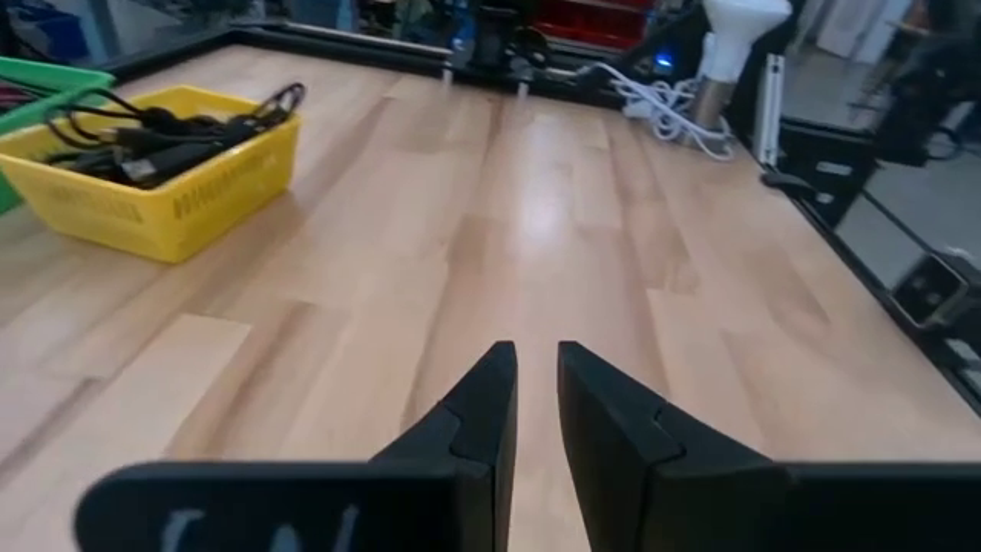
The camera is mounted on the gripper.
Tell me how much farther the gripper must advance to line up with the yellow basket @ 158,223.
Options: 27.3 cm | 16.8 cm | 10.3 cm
16.8 cm

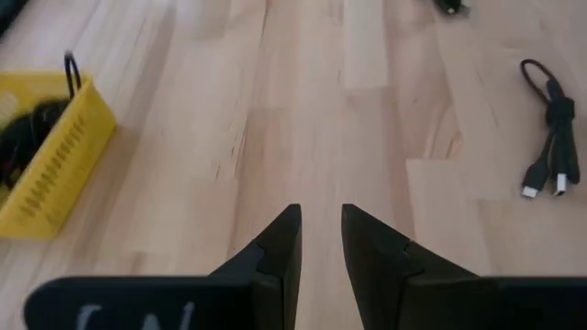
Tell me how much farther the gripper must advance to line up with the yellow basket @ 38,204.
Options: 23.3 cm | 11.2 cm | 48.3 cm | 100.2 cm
11.2 cm

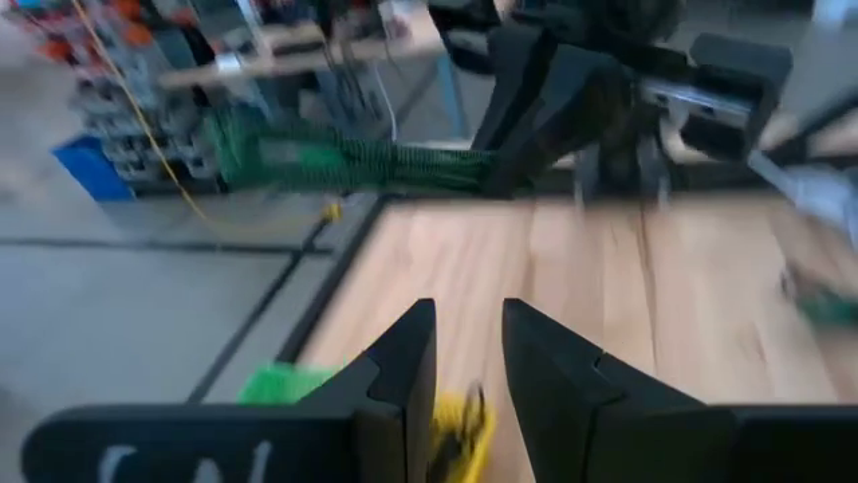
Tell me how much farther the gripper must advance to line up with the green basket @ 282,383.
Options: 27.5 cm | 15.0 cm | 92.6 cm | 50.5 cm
27.5 cm

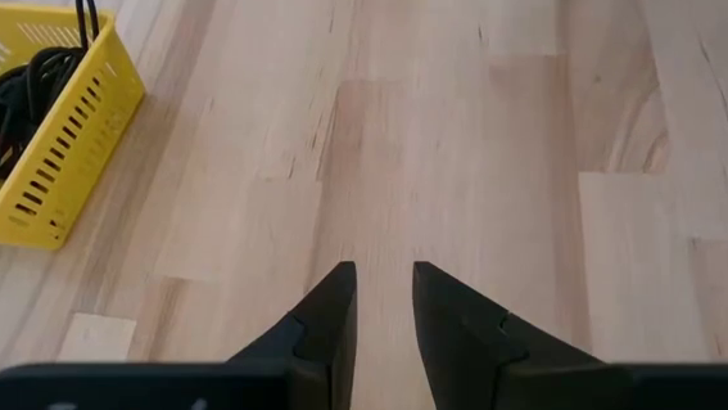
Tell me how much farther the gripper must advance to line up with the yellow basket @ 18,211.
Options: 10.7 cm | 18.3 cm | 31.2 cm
10.7 cm

